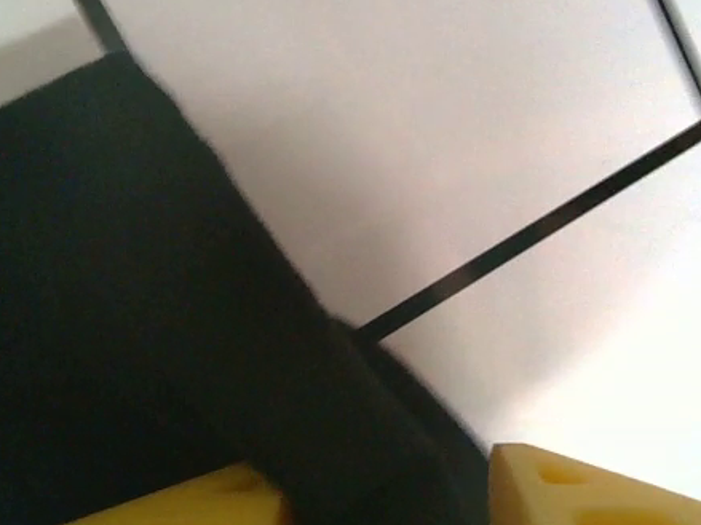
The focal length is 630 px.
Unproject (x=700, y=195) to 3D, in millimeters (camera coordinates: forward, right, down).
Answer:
(128, 73, -14)

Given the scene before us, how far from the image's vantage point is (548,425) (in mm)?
122

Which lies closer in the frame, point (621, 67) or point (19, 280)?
point (19, 280)

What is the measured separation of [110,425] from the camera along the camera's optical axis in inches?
3.96

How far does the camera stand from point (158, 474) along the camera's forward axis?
10.2 centimetres

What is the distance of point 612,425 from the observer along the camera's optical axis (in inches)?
4.92

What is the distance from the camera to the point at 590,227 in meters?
0.123

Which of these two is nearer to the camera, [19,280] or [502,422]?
[19,280]

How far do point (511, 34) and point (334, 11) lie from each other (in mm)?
34

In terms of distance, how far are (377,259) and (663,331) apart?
63mm

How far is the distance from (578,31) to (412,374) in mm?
75

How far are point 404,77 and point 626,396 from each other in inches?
3.05

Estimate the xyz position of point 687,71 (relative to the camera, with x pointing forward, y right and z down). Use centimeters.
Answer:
(12.6, 7.0, -4.0)

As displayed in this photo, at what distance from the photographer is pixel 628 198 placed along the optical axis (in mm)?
124

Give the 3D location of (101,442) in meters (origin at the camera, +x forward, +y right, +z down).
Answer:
(0.101, -0.039, 0.028)

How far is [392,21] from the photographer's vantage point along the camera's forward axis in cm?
11.4

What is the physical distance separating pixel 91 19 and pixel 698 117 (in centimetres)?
11.8

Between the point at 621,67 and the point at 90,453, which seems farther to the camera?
the point at 621,67

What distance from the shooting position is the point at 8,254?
97mm

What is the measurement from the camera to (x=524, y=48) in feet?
0.390

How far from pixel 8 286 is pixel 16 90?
3.1cm
